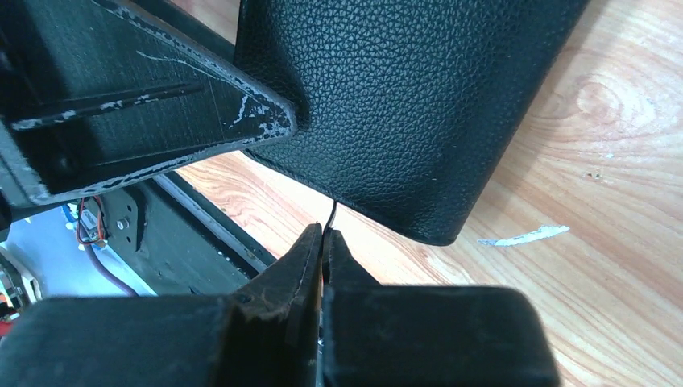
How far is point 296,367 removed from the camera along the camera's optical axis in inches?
2.56

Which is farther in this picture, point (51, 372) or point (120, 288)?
point (120, 288)

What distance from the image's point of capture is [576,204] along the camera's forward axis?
0.126m

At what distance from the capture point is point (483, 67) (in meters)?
0.107

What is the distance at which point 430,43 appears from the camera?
0.111 meters

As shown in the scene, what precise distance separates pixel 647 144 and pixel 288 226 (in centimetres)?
16.7

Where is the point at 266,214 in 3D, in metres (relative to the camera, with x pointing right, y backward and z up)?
(-0.045, -0.217, -0.015)

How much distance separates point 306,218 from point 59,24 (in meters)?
0.136

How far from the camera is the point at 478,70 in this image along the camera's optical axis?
0.108 m

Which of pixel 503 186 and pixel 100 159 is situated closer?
pixel 100 159

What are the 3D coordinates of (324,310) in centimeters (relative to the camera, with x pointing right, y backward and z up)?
(-0.1, -3.3, -1.1)

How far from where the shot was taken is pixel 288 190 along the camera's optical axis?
199 mm

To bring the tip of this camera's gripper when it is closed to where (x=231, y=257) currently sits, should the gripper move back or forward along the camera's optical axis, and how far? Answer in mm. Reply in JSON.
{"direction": "forward", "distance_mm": 110}

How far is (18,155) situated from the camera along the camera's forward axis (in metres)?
0.095

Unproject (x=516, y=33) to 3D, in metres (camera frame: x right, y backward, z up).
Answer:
(0.053, -0.102, 0.047)

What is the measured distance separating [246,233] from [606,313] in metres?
0.201

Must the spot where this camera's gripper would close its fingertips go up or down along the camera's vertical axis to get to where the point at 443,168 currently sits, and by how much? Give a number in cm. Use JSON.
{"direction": "up", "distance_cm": 2.6}

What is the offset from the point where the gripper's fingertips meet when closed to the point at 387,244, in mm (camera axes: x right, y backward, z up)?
(31, -27, -9)

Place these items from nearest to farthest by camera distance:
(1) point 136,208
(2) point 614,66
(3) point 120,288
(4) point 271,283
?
(4) point 271,283
(2) point 614,66
(1) point 136,208
(3) point 120,288

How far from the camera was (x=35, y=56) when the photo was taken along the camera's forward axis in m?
0.095

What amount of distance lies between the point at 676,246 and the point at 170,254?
12.54 inches

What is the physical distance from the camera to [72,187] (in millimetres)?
105

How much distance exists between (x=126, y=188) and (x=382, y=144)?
0.251m

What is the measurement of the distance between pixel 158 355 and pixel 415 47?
0.111 metres

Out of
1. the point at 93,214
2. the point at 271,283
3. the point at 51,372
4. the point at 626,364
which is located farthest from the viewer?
the point at 93,214

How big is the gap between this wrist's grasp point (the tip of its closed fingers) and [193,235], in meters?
0.163

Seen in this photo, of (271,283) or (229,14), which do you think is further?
(229,14)
